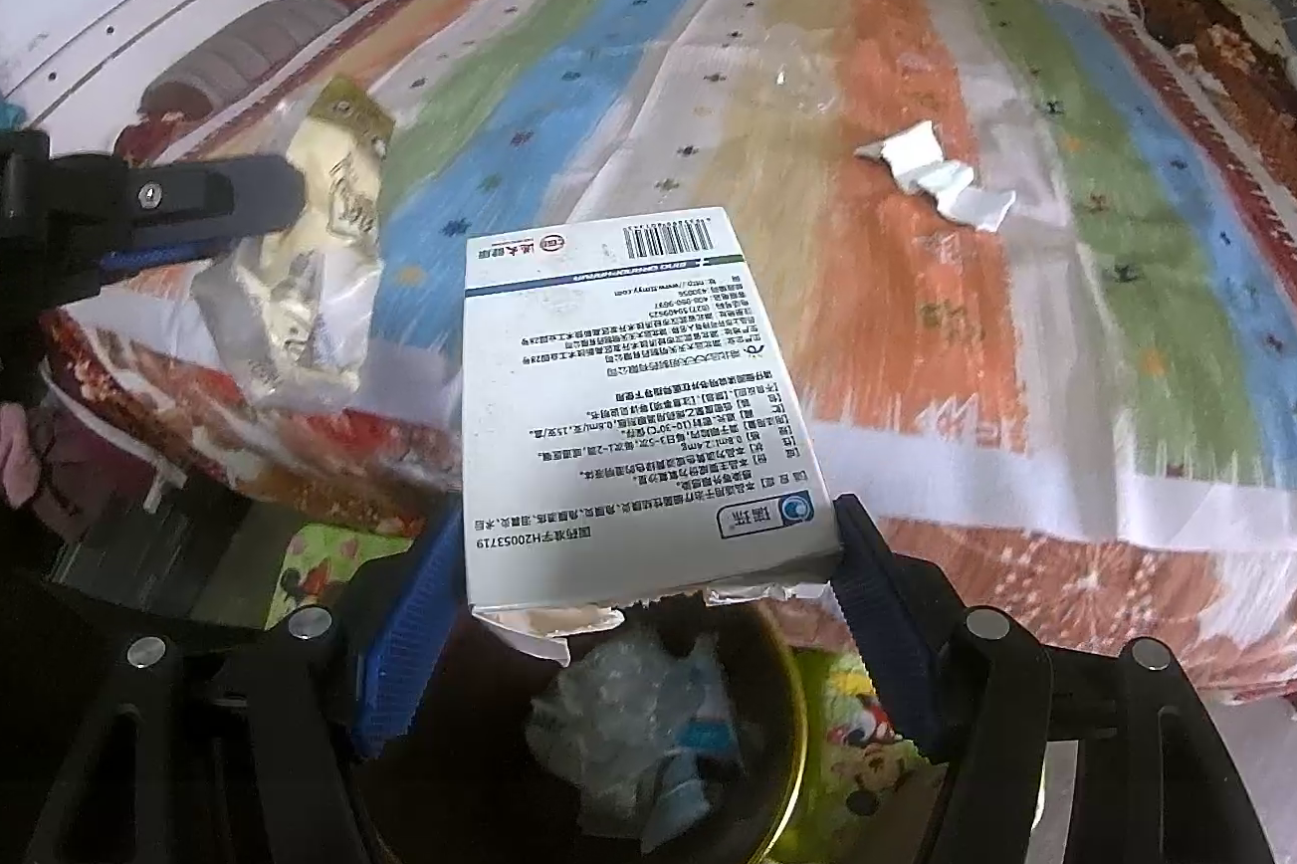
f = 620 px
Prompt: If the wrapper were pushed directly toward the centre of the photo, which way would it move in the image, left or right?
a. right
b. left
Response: a.

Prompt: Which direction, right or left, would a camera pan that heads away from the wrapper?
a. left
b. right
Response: b.

